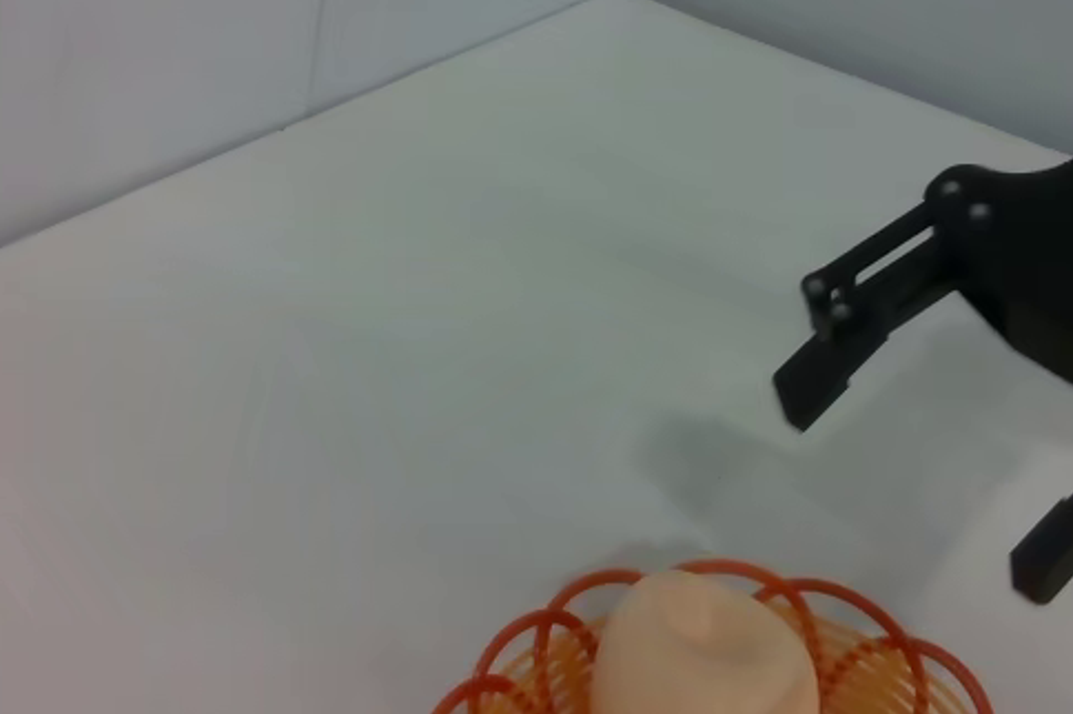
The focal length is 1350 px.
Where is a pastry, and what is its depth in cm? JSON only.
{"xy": [706, 710], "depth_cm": 31.4}
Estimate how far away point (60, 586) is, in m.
0.374
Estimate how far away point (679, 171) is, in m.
0.712
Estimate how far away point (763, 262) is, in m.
0.645
